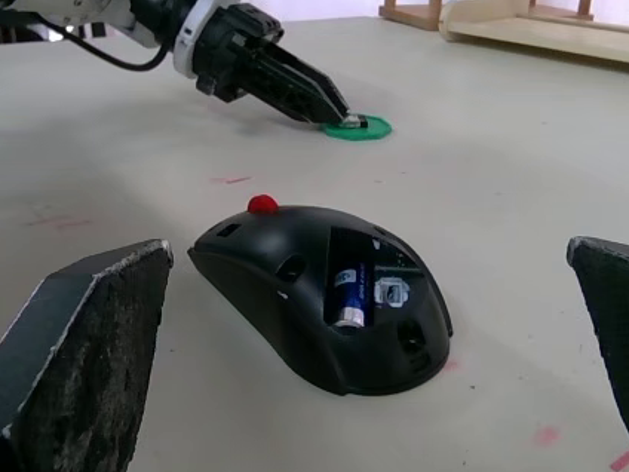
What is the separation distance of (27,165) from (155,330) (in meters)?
0.298

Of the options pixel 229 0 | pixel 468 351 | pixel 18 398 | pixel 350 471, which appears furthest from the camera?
pixel 229 0

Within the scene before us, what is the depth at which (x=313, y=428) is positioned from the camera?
175mm

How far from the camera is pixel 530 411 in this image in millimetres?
182

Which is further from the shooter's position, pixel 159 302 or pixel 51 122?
pixel 51 122

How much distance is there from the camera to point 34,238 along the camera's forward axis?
0.271 m

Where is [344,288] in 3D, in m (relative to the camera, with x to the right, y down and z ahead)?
(0.010, 0.017, 0.193)

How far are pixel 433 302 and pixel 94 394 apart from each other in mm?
144

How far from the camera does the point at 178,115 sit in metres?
0.439

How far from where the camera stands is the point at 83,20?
391 mm

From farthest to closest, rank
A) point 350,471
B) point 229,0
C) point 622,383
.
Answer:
1. point 229,0
2. point 350,471
3. point 622,383

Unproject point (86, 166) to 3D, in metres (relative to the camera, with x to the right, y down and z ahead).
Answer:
(-0.137, -0.042, 0.349)

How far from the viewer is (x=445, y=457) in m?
0.165

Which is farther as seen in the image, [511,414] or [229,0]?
[229,0]

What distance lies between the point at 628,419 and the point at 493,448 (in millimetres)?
89

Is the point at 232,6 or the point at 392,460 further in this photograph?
the point at 232,6

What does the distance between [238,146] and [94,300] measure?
32.2cm

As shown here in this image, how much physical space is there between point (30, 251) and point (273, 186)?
5.18 inches

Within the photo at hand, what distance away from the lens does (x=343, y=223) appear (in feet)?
0.698

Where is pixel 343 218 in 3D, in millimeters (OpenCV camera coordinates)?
(11, -7, 217)

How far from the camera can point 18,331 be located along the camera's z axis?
0.066 meters

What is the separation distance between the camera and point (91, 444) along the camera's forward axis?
0.070m
